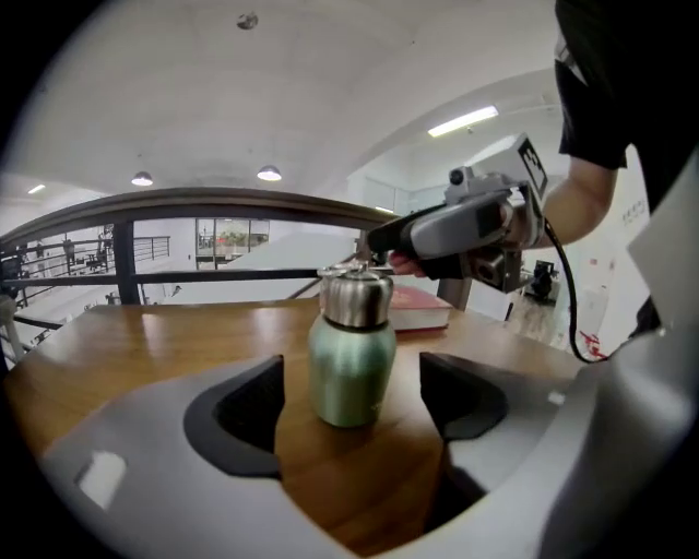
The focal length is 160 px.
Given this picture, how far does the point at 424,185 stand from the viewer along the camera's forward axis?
3186 millimetres

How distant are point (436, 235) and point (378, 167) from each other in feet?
12.47

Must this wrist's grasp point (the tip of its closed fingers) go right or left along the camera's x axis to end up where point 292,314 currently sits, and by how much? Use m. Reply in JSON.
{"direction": "left", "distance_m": 0.136}

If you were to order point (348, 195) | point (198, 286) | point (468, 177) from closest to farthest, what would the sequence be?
1. point (468, 177)
2. point (198, 286)
3. point (348, 195)

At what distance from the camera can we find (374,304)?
10.3cm

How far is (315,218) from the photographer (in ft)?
1.54

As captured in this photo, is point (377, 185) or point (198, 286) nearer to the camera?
point (198, 286)

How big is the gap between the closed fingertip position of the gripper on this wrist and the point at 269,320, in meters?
0.26

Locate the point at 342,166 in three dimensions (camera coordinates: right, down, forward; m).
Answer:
(-0.153, -1.844, 2.407)

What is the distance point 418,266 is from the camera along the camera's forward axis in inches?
6.62

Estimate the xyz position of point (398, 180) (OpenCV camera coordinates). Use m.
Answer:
(1.055, -2.224, 3.355)

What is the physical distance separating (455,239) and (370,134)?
242.7 cm

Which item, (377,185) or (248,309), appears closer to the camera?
(248,309)

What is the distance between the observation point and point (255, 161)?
366.4cm

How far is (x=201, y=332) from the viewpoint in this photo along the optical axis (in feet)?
0.70

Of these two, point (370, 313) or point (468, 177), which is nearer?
point (370, 313)

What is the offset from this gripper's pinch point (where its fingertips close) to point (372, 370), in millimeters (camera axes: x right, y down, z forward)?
(6, 8, -9)

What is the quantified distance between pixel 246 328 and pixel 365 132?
101.71 inches

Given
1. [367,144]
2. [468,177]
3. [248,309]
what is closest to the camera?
[468,177]

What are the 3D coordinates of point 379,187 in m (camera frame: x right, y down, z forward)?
(0.624, -2.046, 3.394)

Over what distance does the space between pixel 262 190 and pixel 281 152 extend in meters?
4.65

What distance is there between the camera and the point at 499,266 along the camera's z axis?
0.12 metres

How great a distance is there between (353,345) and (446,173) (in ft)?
12.60

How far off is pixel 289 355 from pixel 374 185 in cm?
383.5

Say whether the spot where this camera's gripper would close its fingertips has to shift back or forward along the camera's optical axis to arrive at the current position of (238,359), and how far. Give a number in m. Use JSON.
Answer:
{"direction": "forward", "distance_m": 0.074}

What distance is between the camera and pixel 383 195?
350.2 centimetres

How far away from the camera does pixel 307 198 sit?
1.440 ft
